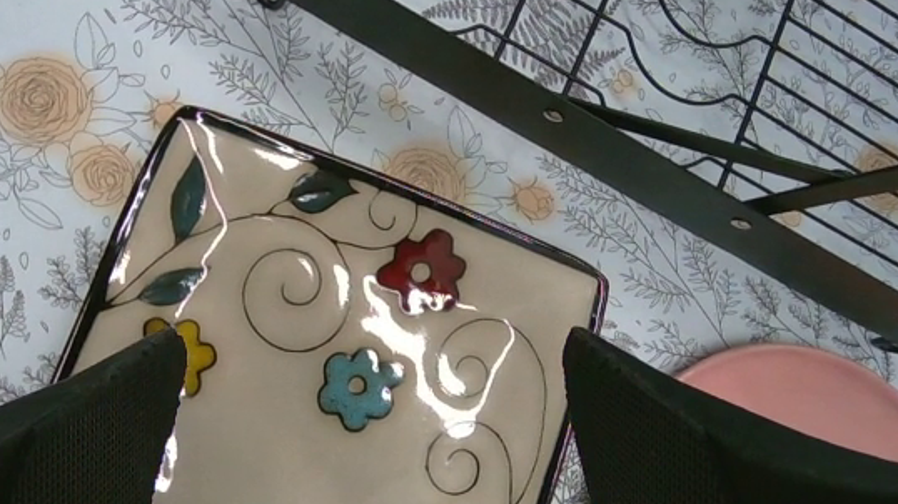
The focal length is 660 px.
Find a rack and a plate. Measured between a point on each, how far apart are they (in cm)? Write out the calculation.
Rack: at (516, 50), depth ≈ 32.3 cm
Plate: at (368, 444), depth ≈ 28.5 cm
Difference in the image plane ≈ 19.7 cm
Depth difference = 32.3 - 28.5 = 3.8 cm
Straight-line distance = √(difference in the image plane² + depth difference²) = √(19.7² + 3.8²) = 20.1 cm
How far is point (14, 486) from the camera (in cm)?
7.9
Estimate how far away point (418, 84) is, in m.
0.313
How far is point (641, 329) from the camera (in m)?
0.324
